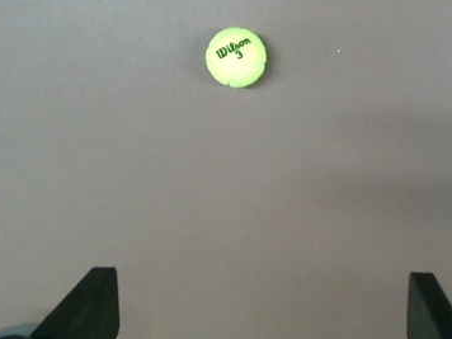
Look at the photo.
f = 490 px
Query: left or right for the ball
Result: left
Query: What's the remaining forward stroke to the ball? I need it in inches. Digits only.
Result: 15.3
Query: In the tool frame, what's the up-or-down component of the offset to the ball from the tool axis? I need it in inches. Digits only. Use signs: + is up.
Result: 3.5
